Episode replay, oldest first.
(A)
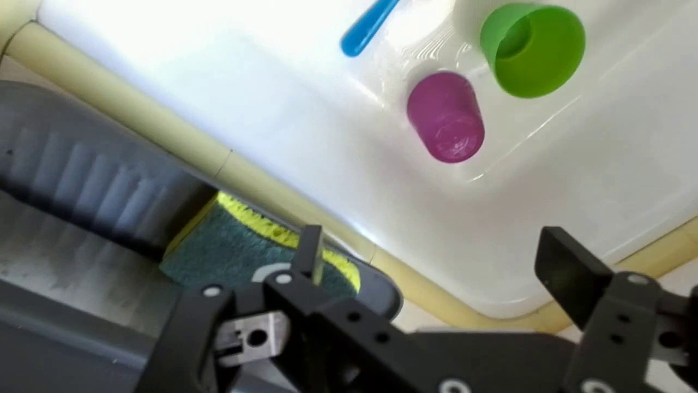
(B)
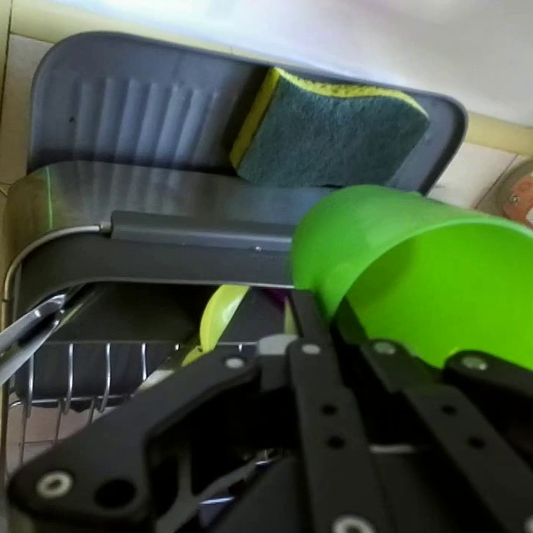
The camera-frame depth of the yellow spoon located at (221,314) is three hundred four millimetres.
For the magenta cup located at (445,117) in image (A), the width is sixty-five millimetres.
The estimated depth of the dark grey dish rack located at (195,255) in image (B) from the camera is two hundred ninety-eight millimetres.
